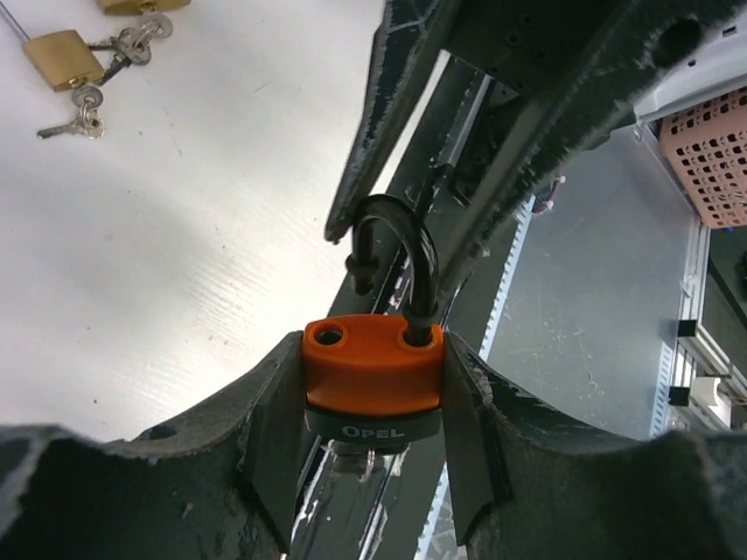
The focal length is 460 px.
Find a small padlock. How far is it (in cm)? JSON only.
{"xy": [61, 55], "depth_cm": 25.3}
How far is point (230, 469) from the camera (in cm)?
6.7
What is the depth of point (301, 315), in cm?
33.6
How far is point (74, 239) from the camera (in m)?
0.256
